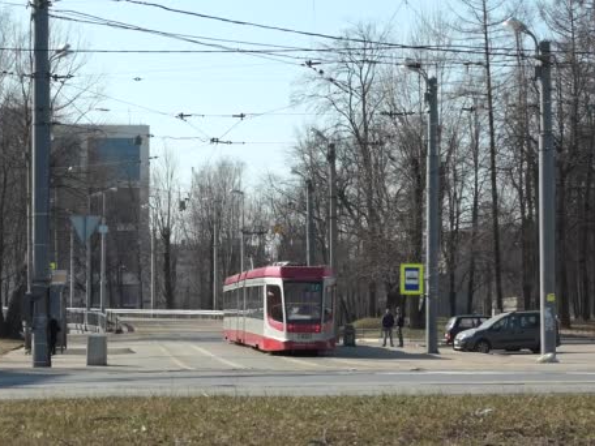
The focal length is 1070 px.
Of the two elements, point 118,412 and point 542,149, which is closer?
point 118,412

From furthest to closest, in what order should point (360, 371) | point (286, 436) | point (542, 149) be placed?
point (542, 149) > point (360, 371) > point (286, 436)

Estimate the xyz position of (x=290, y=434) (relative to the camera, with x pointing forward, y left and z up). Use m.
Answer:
(11.18, 0.08, -2.22)

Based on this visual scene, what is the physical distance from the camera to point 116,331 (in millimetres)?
60226

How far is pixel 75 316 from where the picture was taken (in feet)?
223

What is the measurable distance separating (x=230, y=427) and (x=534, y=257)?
54.9 metres

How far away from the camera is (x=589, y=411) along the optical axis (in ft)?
44.0

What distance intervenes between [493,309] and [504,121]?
12253 mm

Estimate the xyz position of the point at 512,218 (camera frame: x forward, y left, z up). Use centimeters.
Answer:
(6286, -1259, 27)

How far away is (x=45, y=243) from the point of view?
89.9 ft

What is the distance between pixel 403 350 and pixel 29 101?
65.0 ft

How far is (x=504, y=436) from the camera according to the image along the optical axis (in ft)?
37.5

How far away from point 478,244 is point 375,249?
5.80 metres

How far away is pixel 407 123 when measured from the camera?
54.2 m

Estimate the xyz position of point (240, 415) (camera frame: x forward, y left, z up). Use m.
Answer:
(12.61, 0.67, -2.28)

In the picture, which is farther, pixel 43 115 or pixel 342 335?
pixel 342 335

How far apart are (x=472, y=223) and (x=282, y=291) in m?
26.5

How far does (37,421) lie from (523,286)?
54.3 m

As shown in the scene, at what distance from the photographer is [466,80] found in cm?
5530

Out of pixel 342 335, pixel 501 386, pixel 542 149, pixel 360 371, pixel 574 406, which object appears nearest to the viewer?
pixel 574 406

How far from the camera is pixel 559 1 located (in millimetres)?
56662

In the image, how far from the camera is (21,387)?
1963cm

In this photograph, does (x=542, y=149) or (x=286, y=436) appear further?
(x=542, y=149)
